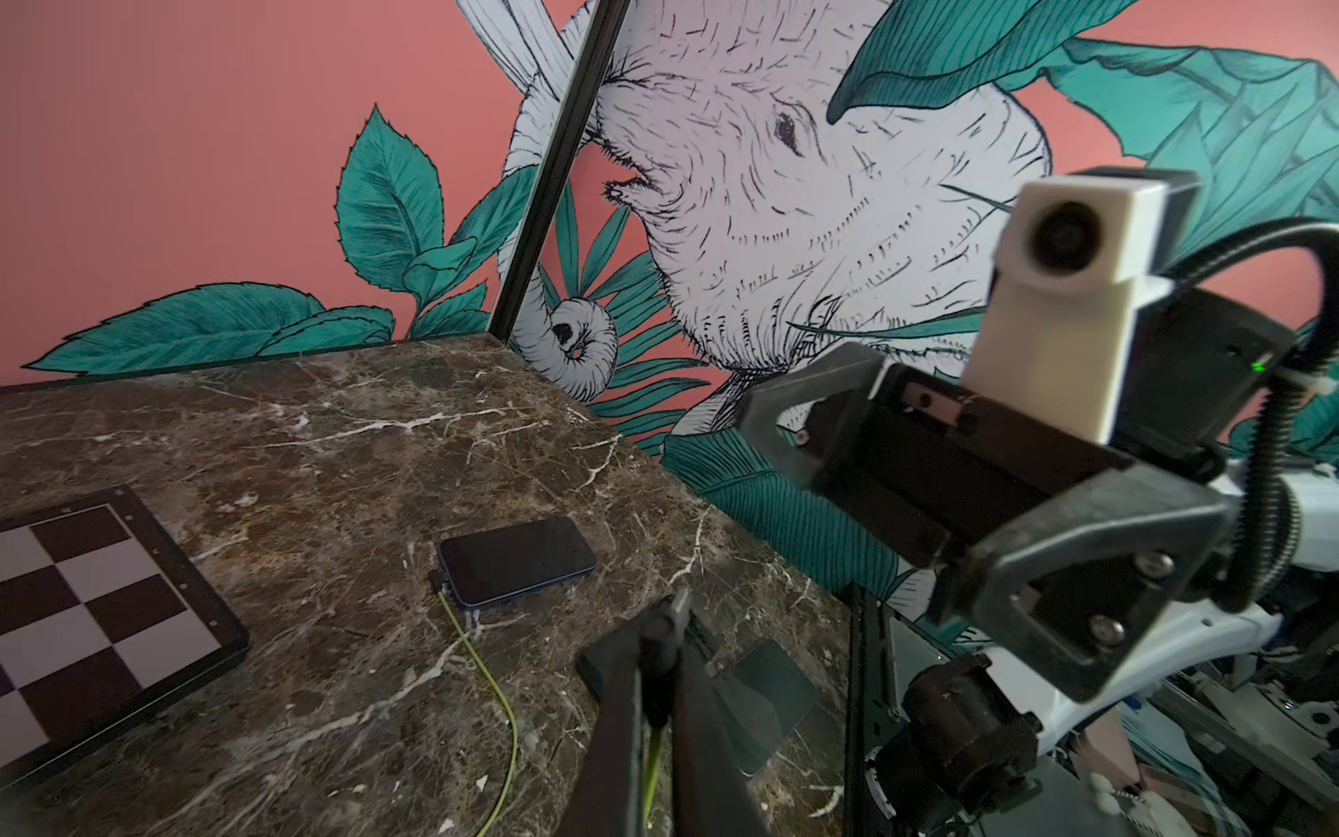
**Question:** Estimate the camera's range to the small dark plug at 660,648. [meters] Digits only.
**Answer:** 0.084

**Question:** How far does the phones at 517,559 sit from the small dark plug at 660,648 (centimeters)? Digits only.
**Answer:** 40.1

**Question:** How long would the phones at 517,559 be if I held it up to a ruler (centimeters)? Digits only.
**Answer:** 14.4

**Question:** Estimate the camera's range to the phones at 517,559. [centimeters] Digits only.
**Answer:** 44.9

